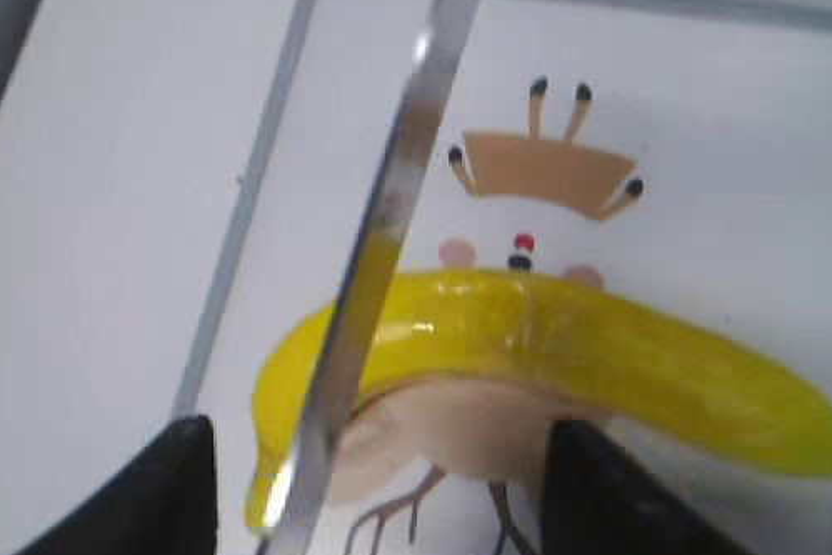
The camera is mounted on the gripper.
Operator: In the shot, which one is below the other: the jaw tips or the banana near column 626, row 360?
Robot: the jaw tips
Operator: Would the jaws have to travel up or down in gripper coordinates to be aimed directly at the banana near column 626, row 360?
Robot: down
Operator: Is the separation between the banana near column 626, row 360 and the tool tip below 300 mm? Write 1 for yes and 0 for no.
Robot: 1
